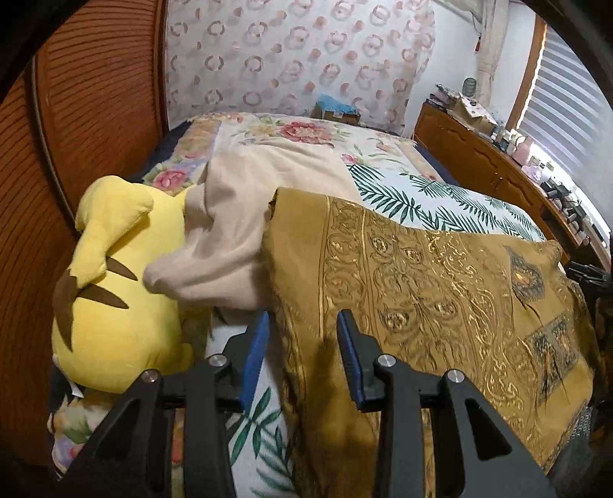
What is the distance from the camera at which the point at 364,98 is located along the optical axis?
167.9 cm

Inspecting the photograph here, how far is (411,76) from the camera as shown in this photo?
4.881 feet

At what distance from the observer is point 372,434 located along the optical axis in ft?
0.313

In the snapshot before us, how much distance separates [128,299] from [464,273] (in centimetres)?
39.9

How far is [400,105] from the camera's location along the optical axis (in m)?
1.728

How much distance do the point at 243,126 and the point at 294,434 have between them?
1.206 m

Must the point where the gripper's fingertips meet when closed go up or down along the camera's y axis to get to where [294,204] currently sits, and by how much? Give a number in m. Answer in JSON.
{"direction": "up", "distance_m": 0.069}

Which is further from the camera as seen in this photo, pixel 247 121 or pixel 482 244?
pixel 247 121

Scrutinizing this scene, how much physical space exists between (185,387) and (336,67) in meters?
2.138

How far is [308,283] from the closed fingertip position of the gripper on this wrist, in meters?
0.020

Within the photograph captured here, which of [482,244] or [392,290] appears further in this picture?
[482,244]

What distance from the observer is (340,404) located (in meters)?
0.105

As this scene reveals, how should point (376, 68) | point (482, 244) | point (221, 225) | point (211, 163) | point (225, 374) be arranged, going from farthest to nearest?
point (376, 68) > point (482, 244) > point (211, 163) > point (221, 225) > point (225, 374)

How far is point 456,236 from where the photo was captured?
240 millimetres

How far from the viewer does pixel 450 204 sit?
1.043 ft

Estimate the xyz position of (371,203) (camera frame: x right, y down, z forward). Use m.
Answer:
(0.083, -0.062, 0.277)

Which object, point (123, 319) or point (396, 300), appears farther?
point (123, 319)

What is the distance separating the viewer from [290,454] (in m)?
0.099

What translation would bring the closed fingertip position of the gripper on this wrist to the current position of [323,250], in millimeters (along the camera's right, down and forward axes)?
(13, -37, 23)

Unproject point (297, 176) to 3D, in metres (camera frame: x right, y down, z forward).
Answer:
(-0.006, -0.073, 0.213)

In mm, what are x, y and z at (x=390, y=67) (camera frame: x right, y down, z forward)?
(746, -1600, 1449)

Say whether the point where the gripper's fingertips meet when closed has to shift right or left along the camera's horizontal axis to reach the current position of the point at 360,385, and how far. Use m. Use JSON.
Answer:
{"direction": "right", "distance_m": 0.018}

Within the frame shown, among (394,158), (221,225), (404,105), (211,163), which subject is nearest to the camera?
(221,225)

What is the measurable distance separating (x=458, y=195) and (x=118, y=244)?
0.569 m

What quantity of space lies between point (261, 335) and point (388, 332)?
8.4 cm

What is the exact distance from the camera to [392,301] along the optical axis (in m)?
0.152
